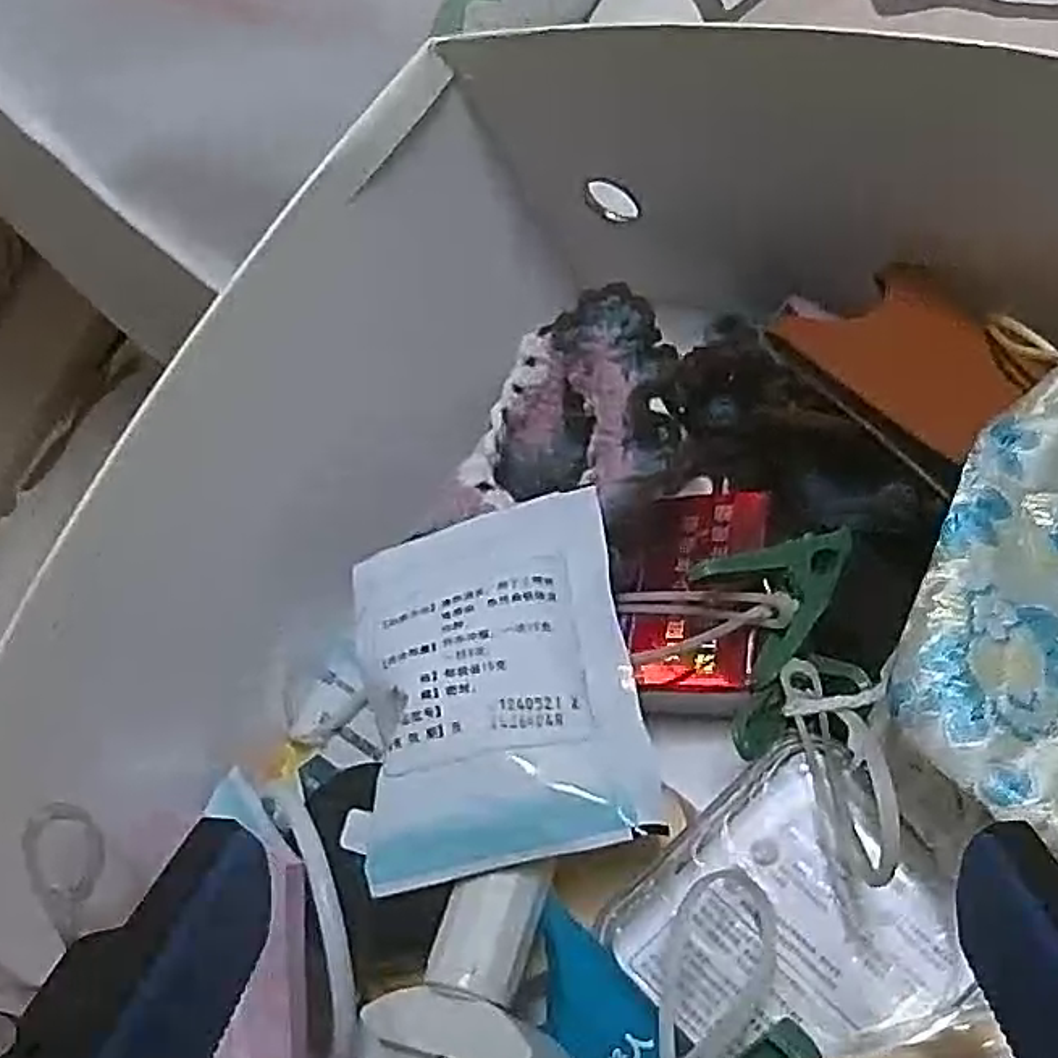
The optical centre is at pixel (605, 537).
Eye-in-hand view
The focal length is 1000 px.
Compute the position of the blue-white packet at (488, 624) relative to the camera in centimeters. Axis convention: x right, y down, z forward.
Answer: [-2.9, 1.3, 22.3]
